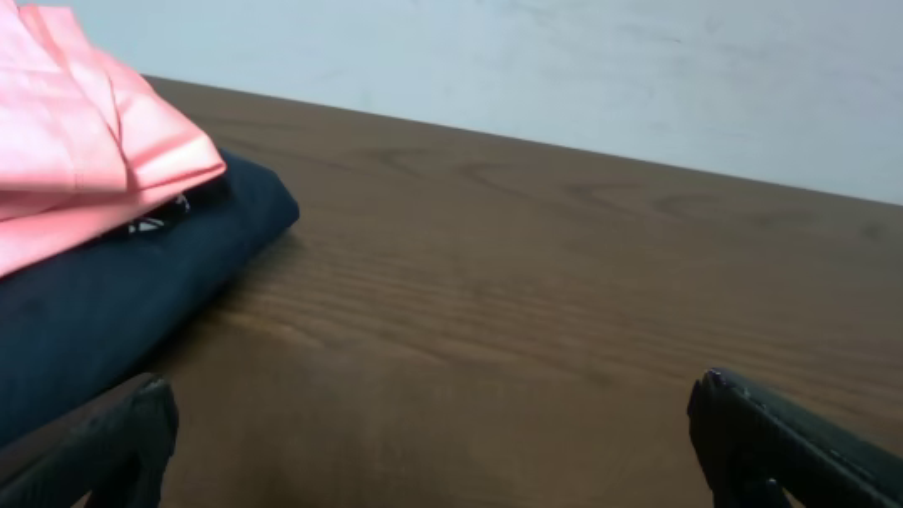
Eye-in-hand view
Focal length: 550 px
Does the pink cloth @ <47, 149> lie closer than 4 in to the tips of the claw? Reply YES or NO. NO
